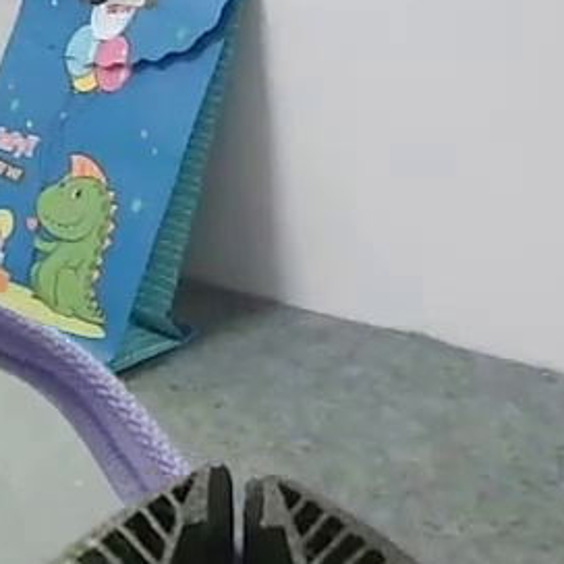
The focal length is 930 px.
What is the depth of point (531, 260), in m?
0.52
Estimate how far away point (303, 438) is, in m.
0.49
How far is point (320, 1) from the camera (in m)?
0.55
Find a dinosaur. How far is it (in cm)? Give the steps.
Pixel: (75, 206)
Opposite edges: (65, 315), (80, 154)
Size in pixels = √((80 − 65)² + (315 − 154)²) = 162 px
Real size ≈ 10.4 cm
Depth = focal length × real size / size in pixels = 930 × 10.4 / 162 = 59.7 cm
